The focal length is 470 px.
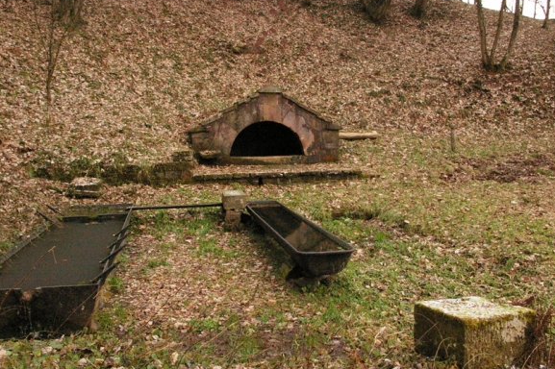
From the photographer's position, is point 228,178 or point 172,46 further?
point 172,46

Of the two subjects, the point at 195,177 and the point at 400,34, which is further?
the point at 400,34

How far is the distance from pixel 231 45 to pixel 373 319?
1494 cm

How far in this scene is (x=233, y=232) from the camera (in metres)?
9.07

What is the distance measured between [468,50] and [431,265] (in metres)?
16.1

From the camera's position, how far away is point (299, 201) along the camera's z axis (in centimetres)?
1049

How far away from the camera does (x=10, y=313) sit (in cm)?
457

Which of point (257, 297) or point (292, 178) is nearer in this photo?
point (257, 297)

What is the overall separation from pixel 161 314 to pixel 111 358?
1833 millimetres

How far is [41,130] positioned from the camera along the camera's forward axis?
37.1 ft

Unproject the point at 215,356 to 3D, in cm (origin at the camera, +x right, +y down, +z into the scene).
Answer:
(-60, 167, 457)

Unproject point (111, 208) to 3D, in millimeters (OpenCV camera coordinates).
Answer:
(-3273, 464, 9232)

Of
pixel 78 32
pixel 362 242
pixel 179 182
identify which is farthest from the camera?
pixel 78 32

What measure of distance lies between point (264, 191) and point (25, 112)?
632 centimetres

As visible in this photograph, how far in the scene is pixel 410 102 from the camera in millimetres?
16945

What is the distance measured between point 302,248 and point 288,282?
69cm

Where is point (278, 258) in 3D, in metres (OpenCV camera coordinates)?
(0.01, 1.19, 7.58)

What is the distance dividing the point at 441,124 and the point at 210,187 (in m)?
8.80

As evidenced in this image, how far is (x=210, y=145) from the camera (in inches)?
499

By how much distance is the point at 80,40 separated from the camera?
15955mm

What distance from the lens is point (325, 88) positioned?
17.2 meters

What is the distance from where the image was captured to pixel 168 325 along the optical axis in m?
5.39

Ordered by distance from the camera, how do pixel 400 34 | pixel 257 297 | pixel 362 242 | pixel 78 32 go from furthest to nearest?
pixel 400 34
pixel 78 32
pixel 362 242
pixel 257 297
